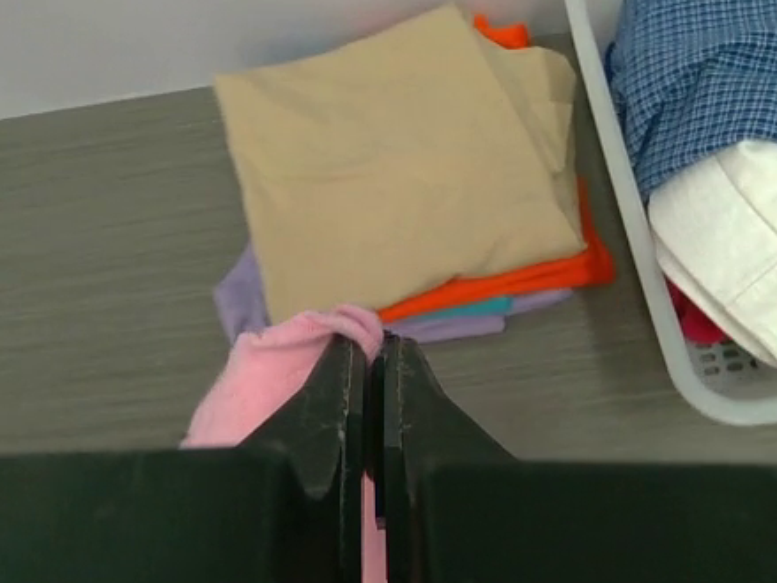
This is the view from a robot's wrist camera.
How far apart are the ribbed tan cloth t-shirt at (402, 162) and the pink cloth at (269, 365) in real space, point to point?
0.374 m
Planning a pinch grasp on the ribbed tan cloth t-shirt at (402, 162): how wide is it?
0.258 m
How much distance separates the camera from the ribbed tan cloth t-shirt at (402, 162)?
0.515 m
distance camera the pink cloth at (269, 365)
0.156 m
